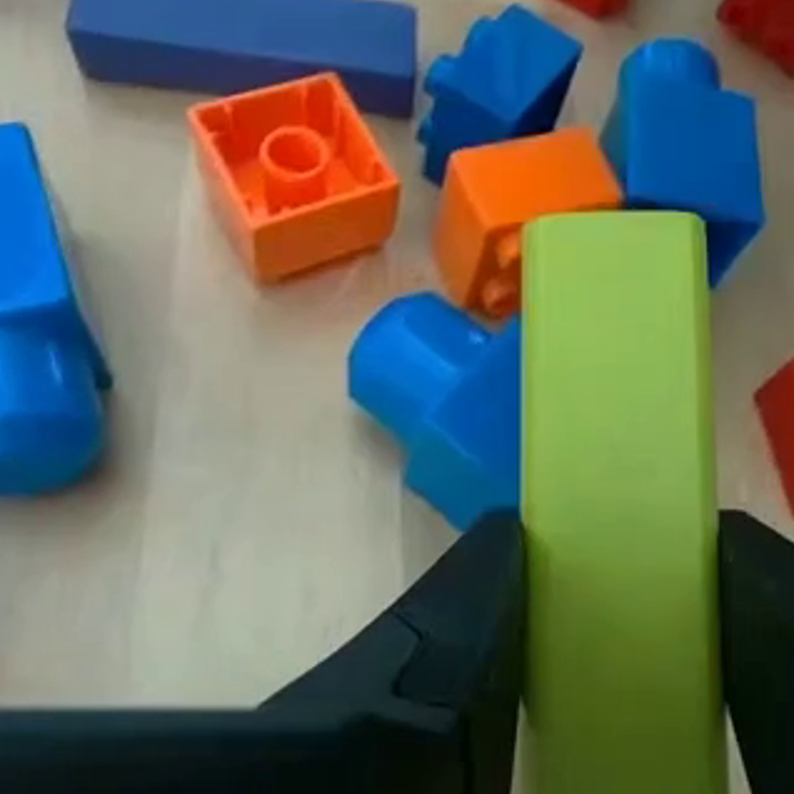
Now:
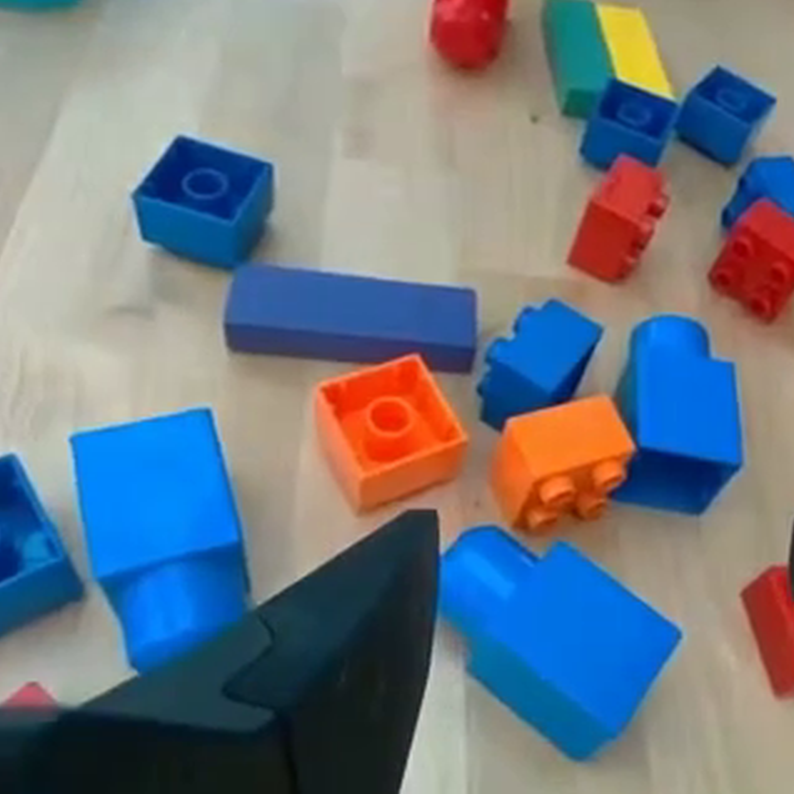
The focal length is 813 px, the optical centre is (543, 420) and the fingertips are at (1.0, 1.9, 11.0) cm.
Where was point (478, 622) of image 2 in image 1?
[412, 416]
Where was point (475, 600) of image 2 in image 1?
[407, 386]
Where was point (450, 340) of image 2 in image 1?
[381, 67]
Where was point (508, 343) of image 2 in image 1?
[454, 60]
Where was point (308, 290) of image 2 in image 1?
out of view
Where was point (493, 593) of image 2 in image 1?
[431, 377]
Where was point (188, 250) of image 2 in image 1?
out of view
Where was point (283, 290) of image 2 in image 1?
out of view
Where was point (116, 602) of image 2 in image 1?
out of view
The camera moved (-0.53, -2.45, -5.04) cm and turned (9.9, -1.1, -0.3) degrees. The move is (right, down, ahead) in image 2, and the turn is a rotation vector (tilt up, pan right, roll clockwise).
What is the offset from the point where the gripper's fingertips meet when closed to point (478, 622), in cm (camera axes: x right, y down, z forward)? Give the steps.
In image 1: (412, 416)
Lens distortion: small
With the camera's turn undone = (412, 416) rotated by (-9.9, 1.1, 0.3) degrees = (426, 557)
Disparity in y = 557 - 622 = -65 px
Pixels from centre = 557 - 420 = 137 px
Depth = (focal length * move down - pixels from centre * move ahead) / disparity = (813 * (-2.45) - 137 * (-5.04)) / (-65) = (-1991.85 - (-690.48)) / (-65) = -1301.37 / (-65) = 20.0 cm
Right of the camera = (x - centre x) * depth / focal length = (478 - 543) * 20.0 / 813 = -1.6 cm
Down from the camera = (y - centre y) * depth / focal length = (622 - 420) * 20.0 / 813 = 5.0 cm
From the fingertips = (right, down, depth) - fingertips = (-1.6, 5.0, 20.0) - (1.0, 1.9, 11.0) = (-2.6, 3.1, 9.0) cm
Between the fingers? no
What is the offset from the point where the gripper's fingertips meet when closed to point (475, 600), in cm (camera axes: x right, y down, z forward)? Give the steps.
In image 1: (407, 386)
Lens distortion: small
With the camera's turn undone = (407, 386) rotated by (-9.9, 1.1, 0.3) degrees = (422, 526)
Disparity in y = 526 - 600 = -74 px
Pixels from centre = 526 - 420 = 106 px
Depth = (focal length * move down - pixels from centre * move ahead) / disparity = (813 * (-2.45) - 106 * (-5.04)) / (-74) = (-1991.85 - (-534.24)) / (-74) = -1457.61 / (-74) = 19.7 cm
Right of the camera = (x - centre x) * depth / focal length = (475 - 543) * 19.7 / 813 = -1.6 cm
Down from the camera = (y - centre y) * depth / focal length = (600 - 420) * 19.7 / 813 = 4.4 cm
From the fingertips = (right, down, depth) - fingertips = (-1.6, 4.4, 19.7) - (1.0, 1.9, 11.0) = (-2.6, 2.5, 8.7) cm
Between the fingers? no
